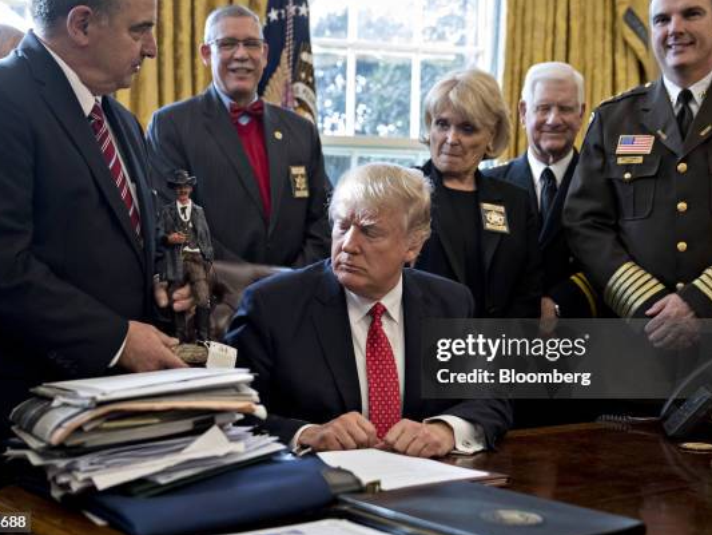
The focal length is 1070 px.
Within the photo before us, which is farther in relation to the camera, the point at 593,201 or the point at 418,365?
the point at 593,201

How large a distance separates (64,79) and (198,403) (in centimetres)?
101

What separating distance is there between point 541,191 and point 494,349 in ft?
3.39

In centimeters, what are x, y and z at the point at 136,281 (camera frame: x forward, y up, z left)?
(253, -3, 52)

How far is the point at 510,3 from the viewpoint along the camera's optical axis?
6.52m

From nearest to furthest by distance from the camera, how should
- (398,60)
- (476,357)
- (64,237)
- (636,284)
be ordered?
1. (64,237)
2. (476,357)
3. (636,284)
4. (398,60)

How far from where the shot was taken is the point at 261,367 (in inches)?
102

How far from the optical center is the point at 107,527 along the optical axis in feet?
5.48

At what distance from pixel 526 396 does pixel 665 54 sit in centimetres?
130

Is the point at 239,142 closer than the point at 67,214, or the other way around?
the point at 67,214

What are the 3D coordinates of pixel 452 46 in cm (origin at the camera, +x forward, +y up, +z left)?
(676, 139, -60)

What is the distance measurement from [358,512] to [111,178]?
1103 millimetres

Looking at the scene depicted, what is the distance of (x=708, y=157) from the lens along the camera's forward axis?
3.70 metres

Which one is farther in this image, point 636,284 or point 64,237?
point 636,284

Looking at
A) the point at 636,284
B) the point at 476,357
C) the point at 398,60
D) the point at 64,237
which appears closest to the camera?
the point at 64,237

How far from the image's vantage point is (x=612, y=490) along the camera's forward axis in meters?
2.07

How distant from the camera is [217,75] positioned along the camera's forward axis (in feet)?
13.3

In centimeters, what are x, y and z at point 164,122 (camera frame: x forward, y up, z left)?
(387, 52, 69)

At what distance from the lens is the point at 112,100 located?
2708mm

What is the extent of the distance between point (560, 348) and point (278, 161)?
1.22 m

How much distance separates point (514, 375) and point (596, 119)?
1021 mm

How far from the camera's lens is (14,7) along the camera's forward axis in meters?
5.13

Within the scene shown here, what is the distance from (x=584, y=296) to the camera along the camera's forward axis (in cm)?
386
